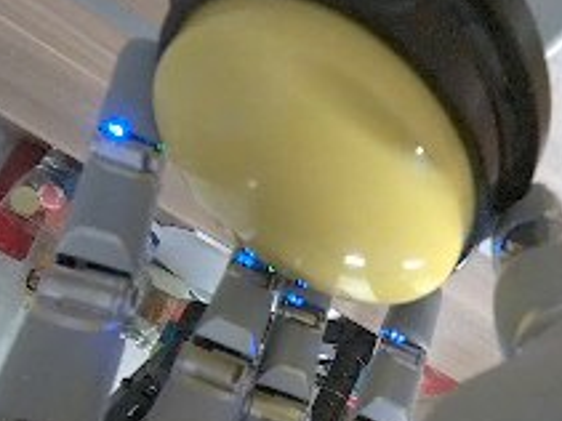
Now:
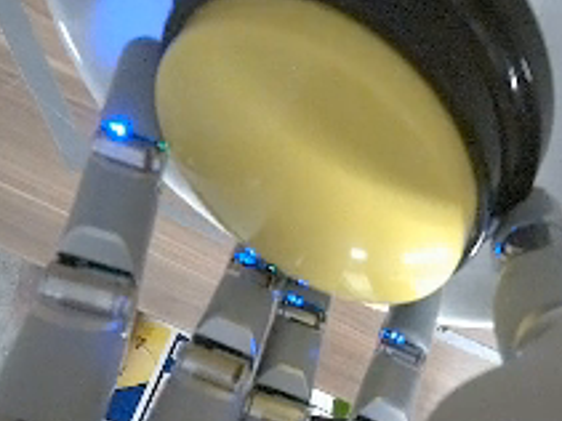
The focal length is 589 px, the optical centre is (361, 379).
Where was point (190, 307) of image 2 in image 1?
hidden
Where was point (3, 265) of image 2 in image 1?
out of view
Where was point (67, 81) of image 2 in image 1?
out of view
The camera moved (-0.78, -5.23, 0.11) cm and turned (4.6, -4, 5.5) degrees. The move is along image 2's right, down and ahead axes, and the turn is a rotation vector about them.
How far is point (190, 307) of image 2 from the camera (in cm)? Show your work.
Match in image 1: hidden, so can't triangulate
Depth ≈ 52.1 cm
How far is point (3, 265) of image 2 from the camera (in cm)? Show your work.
Match in image 1: out of view, so can't triangulate
Depth ≈ 76.0 cm
